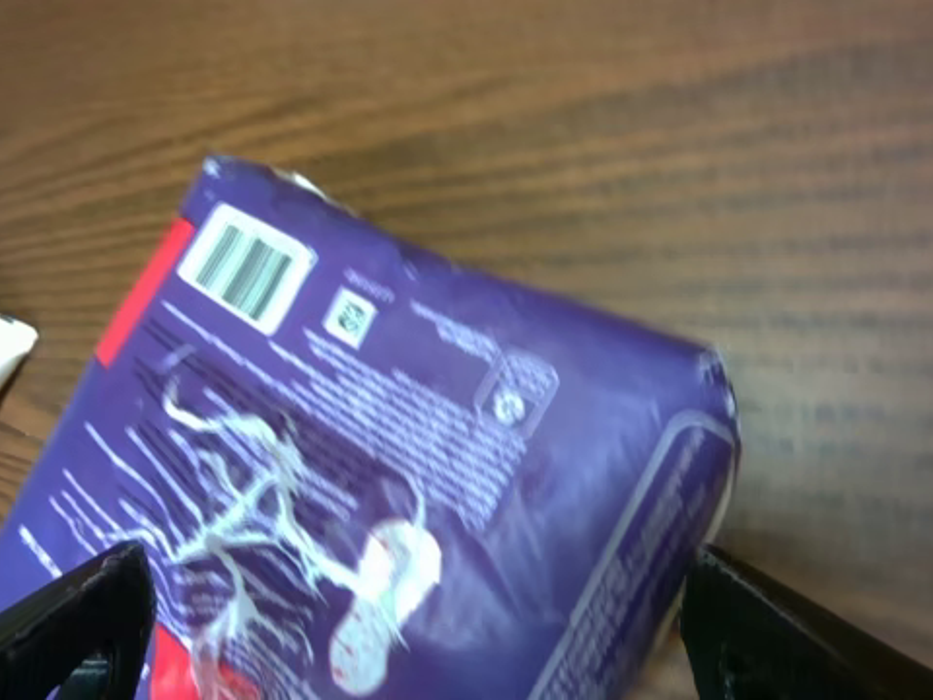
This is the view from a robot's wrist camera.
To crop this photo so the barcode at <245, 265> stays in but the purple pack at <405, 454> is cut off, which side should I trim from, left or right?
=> right
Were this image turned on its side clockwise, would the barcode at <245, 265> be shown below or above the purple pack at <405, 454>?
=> above
